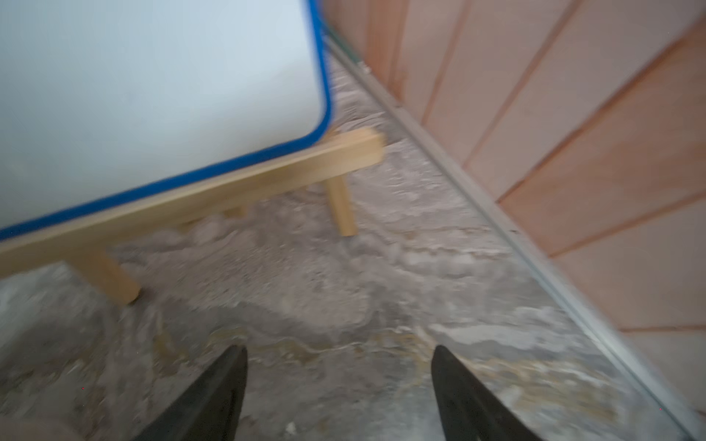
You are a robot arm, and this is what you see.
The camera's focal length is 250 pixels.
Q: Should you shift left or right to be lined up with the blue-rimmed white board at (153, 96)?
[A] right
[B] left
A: [B] left
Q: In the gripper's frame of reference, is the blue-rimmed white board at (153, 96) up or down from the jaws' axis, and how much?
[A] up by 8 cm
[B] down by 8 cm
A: [A] up by 8 cm
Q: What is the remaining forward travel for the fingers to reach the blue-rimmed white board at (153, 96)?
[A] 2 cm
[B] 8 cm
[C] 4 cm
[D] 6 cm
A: [D] 6 cm
